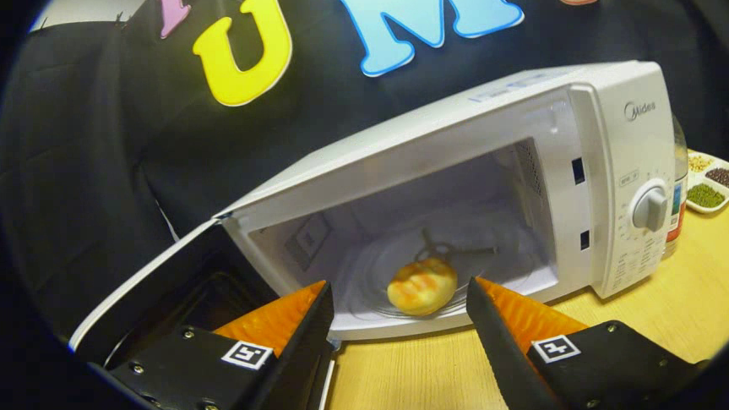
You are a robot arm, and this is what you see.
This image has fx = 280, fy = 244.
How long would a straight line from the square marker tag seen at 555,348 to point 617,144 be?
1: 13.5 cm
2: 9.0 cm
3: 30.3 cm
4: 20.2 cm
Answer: 1
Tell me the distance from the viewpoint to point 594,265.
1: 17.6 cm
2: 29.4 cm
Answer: 1
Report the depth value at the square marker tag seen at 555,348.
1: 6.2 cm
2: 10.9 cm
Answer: 1
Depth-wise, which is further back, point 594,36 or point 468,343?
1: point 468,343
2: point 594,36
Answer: 2
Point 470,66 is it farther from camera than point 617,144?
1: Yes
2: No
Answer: 1
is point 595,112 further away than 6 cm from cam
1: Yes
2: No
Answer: 1
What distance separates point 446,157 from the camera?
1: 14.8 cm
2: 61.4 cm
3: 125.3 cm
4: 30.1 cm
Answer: 1
